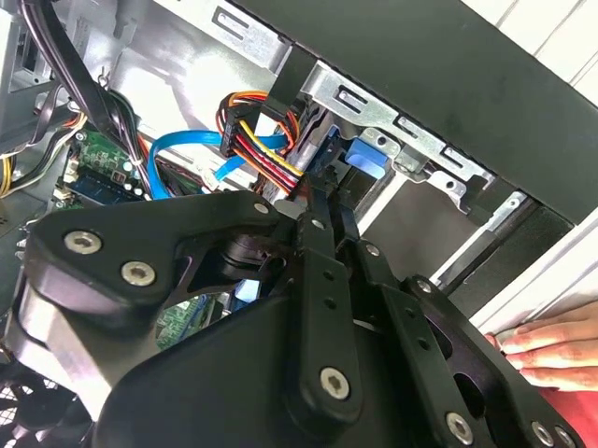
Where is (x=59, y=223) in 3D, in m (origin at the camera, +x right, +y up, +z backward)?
(-0.047, 0.000, -0.072)

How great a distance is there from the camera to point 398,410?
0.075m

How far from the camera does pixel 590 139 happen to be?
0.131 meters

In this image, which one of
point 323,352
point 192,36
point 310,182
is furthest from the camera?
point 192,36

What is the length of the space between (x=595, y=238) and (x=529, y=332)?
0.115 m

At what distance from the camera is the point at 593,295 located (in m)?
0.391

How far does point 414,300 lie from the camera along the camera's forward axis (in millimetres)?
102

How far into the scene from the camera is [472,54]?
119mm

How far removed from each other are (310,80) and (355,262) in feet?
0.213

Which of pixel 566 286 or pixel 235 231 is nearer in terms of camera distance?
pixel 235 231

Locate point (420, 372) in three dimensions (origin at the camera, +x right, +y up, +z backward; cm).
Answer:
(2.5, -3.1, -7.6)

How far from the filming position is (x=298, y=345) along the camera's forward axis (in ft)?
0.232

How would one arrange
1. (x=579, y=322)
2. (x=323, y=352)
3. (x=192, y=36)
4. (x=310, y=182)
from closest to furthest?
1. (x=323, y=352)
2. (x=310, y=182)
3. (x=192, y=36)
4. (x=579, y=322)

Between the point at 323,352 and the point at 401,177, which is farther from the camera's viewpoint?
the point at 401,177

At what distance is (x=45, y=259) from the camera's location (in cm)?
6.5

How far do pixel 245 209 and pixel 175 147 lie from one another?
0.236 m

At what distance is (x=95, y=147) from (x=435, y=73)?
0.283 metres

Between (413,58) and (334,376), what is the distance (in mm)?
102

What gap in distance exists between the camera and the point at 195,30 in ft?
0.903

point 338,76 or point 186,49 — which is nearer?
point 338,76

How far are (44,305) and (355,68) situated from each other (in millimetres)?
108

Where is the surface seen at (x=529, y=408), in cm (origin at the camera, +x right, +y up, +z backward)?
(5.4, -4.4, -8.6)

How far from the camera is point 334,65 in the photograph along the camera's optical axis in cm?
12.2
